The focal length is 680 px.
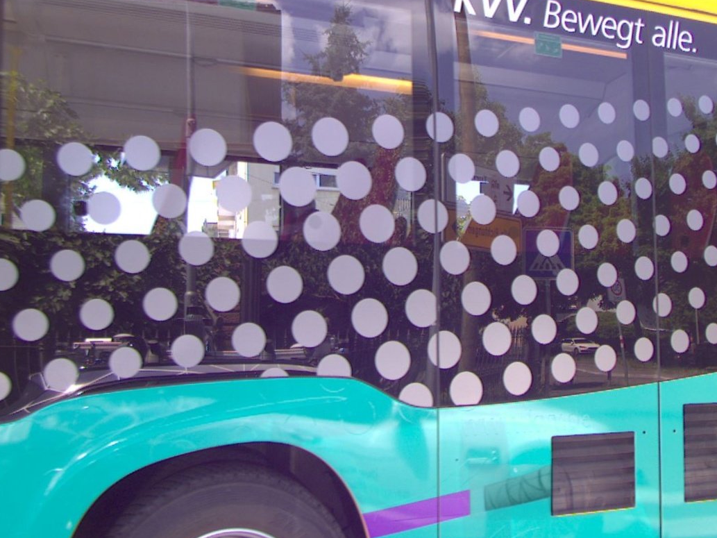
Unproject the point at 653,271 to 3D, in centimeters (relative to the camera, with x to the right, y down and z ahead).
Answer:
(125, 1, 288)

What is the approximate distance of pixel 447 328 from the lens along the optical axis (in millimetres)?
2560

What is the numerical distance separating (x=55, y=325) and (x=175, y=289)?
378 mm

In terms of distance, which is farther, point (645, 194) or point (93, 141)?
point (645, 194)

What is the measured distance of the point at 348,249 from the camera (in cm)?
245

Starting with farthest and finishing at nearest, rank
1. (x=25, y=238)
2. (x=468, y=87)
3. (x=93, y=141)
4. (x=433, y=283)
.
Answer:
(x=468, y=87), (x=433, y=283), (x=93, y=141), (x=25, y=238)

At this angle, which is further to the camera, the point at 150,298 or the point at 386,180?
the point at 386,180

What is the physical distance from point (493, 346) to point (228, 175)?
3.72 ft

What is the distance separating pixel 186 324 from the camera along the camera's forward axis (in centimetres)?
224

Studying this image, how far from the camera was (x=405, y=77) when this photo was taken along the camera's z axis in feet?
8.18

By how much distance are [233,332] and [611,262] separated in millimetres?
1549

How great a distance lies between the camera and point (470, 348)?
2538 millimetres

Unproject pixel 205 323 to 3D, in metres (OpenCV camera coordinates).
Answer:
(-0.50, 0.17, 2.23)

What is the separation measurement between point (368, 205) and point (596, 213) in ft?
6.14

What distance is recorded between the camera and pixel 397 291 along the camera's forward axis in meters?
2.49

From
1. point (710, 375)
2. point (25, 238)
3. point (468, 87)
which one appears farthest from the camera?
point (710, 375)

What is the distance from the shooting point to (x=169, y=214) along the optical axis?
7.37ft

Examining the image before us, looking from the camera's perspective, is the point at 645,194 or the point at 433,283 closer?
the point at 433,283

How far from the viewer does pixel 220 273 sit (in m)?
2.26

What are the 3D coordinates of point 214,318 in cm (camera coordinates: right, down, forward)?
(-48, 16, 226)

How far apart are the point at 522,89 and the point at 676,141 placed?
45.7 inches

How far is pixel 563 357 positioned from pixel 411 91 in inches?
45.2

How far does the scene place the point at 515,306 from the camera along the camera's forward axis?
8.55ft
